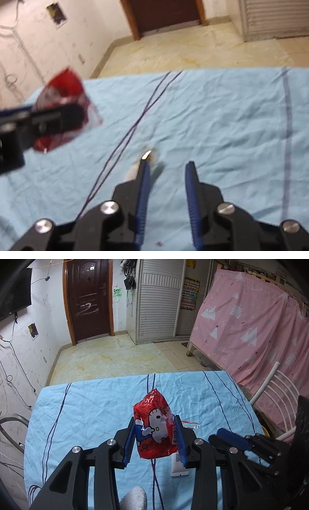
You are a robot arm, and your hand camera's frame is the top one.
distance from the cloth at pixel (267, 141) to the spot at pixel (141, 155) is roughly 0.122 m
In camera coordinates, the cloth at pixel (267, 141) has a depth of 0.176 m.
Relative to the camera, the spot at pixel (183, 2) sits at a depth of 2.130 m.
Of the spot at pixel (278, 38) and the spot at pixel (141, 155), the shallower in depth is the spot at pixel (141, 155).
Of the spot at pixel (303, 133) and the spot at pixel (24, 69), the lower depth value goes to the spot at pixel (303, 133).
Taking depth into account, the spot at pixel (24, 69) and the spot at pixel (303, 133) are 1.454 m apart.
